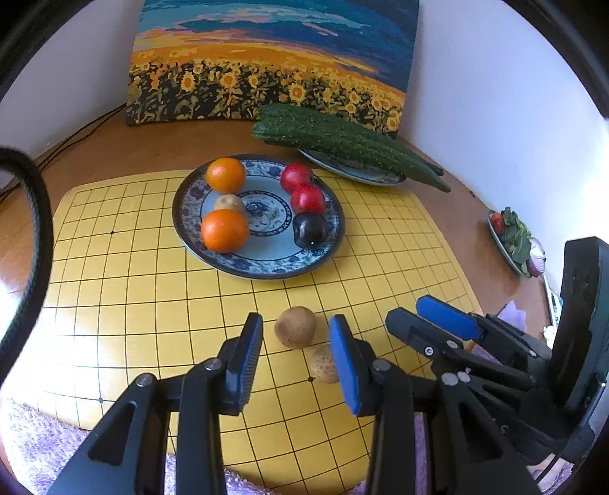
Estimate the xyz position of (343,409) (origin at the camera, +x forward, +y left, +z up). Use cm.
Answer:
(12.8, -3.3, -9.9)

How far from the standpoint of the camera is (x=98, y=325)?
113 mm

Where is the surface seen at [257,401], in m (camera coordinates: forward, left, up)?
(0.120, 0.022, -0.085)

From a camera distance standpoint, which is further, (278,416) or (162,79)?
(162,79)

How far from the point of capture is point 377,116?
13.96 inches

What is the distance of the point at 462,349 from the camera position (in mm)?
91

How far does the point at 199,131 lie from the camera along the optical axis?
0.273 m

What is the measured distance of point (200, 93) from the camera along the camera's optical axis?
262 millimetres

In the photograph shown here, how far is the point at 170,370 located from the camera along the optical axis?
4.57 inches

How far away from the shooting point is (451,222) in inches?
11.83

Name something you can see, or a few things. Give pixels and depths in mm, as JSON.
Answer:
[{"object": "small brown fruit", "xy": [228, 203], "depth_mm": 168}, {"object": "dark plum", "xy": [310, 230], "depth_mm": 172}, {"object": "blue patterned plate", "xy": [263, 267], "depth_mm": 166}, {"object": "yellow grid mat", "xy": [114, 305], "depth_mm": 125}]

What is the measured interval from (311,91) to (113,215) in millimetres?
332

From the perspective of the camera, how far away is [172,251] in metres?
0.161

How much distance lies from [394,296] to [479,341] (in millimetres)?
87

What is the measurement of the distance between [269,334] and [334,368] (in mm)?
48

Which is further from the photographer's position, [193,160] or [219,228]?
[193,160]

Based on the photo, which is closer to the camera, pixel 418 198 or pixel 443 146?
pixel 418 198

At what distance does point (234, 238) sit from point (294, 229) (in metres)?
0.048
